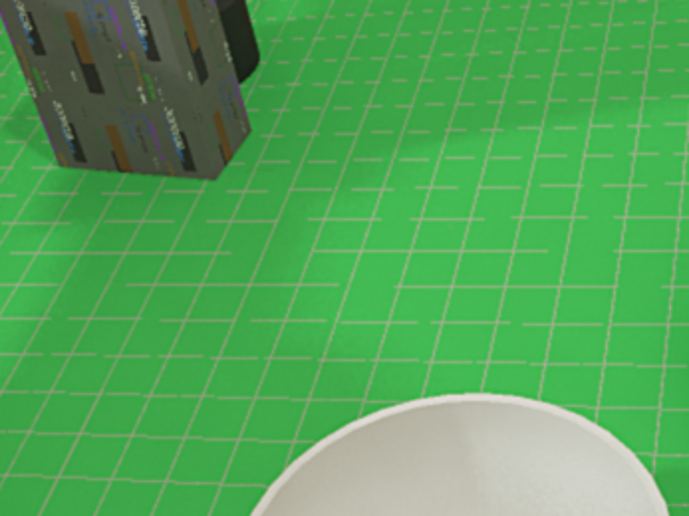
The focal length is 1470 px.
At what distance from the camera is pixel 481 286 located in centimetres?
56.3

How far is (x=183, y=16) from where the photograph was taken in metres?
0.62

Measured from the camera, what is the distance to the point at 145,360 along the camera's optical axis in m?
0.57

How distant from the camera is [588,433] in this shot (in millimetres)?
439

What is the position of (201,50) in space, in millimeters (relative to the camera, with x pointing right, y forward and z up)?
(-61, 632, 89)

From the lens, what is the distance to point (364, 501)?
0.46m

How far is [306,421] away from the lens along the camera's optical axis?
20.67 inches

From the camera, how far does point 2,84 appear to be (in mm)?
762

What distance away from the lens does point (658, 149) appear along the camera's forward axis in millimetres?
608

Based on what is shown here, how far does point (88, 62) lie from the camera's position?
0.64 metres
